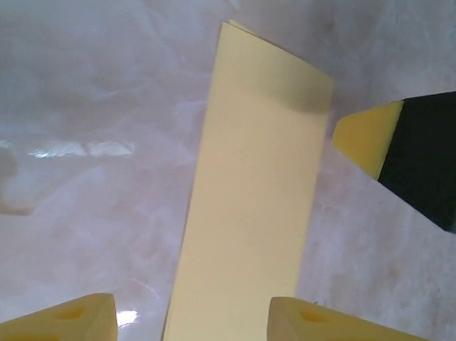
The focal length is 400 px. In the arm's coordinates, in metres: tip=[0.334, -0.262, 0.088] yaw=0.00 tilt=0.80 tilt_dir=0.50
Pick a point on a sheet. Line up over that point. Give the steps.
Sheet: at (252, 247)
Where the gripper would land: (62, 245)
Gap right in the image ≈ 0.106 m
Gap up in the image ≈ -0.021 m
Image right, in the arm's axes = (cos(yaw), sin(yaw)) = (cos(0.00), sin(0.00)) = (1.000, 0.000)
Image up, in the arm's axes = (-sin(yaw), cos(yaw)) = (0.000, 1.000)
Move = gap right × image right + gap up × image up = 0.106 × (1.000, 0.000) + (-0.021) × (0.000, 1.000) = (0.106, -0.021) m
Target = tip + move = (0.334, -0.262) + (0.106, -0.021) = (0.440, -0.283) m
Length of the move = √(0.106² + (-0.021)²) = 0.108 m
Lined up to begin with (within 0.02 m)? 0.108 ≥ 0.02, so no
